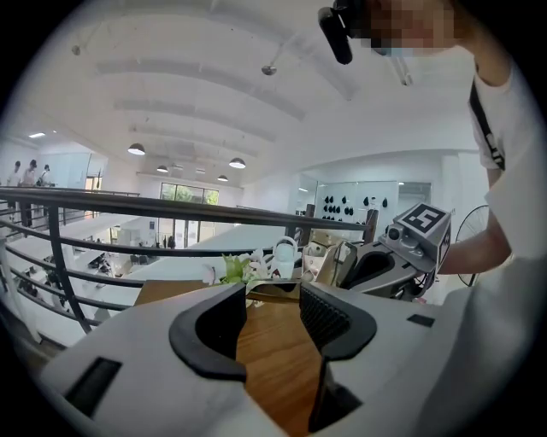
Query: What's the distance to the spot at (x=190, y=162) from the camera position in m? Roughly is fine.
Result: About 4.8 m.
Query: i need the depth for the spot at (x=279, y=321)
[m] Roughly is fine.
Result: I'd estimate 0.3 m.
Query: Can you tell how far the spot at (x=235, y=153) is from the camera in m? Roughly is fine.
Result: Looks like 4.7 m.
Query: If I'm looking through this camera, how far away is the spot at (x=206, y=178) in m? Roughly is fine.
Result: That's 5.3 m.
